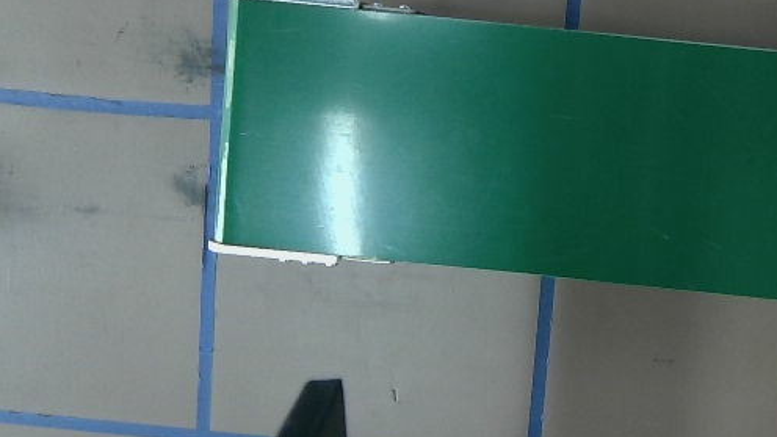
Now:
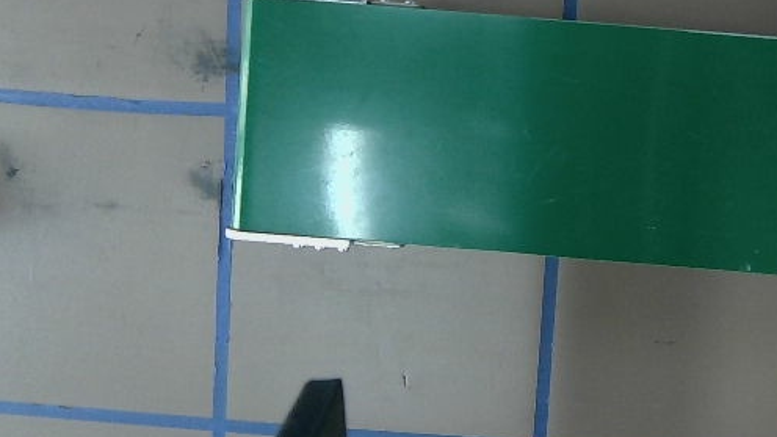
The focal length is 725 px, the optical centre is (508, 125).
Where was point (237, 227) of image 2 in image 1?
[221, 241]
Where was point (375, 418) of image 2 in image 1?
[362, 433]
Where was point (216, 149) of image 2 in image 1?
[201, 153]
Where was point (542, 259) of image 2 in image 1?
[538, 277]
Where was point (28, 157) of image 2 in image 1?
[5, 158]
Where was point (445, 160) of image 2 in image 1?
[439, 175]
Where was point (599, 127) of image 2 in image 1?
[600, 144]
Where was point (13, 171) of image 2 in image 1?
out of view
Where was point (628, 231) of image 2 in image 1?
[629, 252]
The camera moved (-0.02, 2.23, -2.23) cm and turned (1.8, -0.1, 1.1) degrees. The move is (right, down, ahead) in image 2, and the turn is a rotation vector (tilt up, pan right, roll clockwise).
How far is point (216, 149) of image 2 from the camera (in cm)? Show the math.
Match in image 1: (201, 153)
Lens distortion: small
Corrected for the turn = (201, 153) rotated by (-1.8, 0.1, -1.1) degrees = (203, 182)
Parallax in y = 182 - 149 = 33 px
Pixels from centre = 182 - 125 = 57 px
Depth = (focal length * move down - pixels from centre * move ahead) / parallax = (725 * 2.23 - 57 * (-2.23)) / 33 = (1616.75 - (-127.11)) / 33 = 1743.86 / 33 = 52.8 cm
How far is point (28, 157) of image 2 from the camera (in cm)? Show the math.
Match in image 1: (5, 158)
Lens distortion: small
Corrected for the turn = (5, 158) rotated by (-1.8, 0.1, -1.1) degrees = (7, 190)
Parallax in y = 190 - 157 = 33 px
Pixels from centre = 190 - 125 = 65 px
Depth = (focal length * move down - pixels from centre * move ahead) / parallax = (725 * 2.23 - 65 * (-2.23)) / 33 = (1616.75 - (-144.95)) / 33 = 1761.7 / 33 = 53.4 cm
